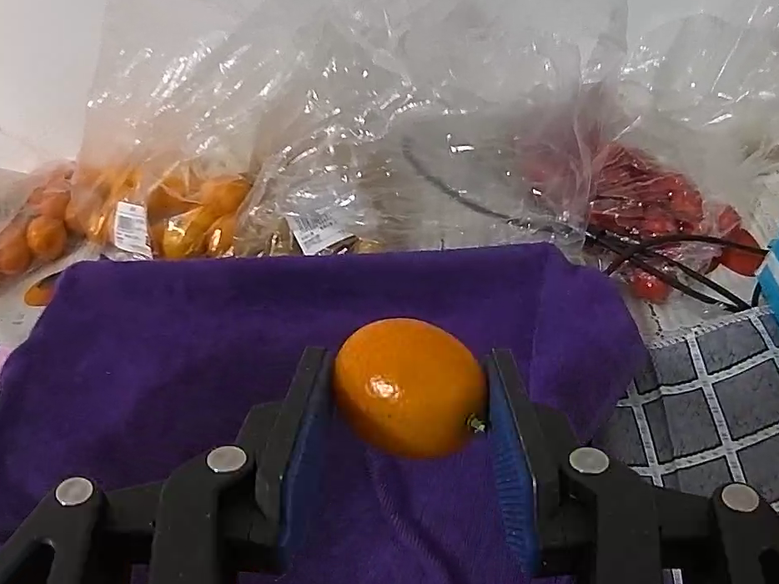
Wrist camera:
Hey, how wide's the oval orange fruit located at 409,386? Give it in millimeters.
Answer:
33 millimeters.
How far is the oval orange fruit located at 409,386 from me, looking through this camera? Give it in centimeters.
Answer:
10.3 centimeters.
